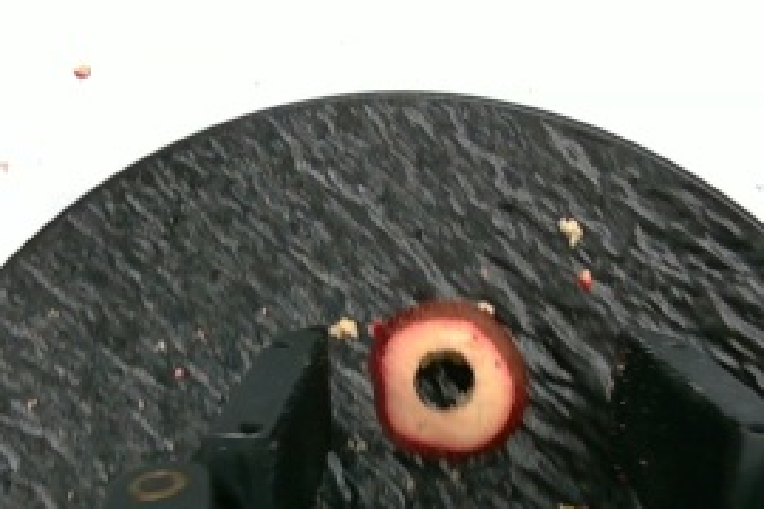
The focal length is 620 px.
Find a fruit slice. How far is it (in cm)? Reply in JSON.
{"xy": [445, 360], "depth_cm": 11.2}
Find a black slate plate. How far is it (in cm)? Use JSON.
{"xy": [349, 207], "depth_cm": 13.0}
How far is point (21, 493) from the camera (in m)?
0.126
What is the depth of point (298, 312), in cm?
13.1
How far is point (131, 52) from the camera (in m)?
0.161
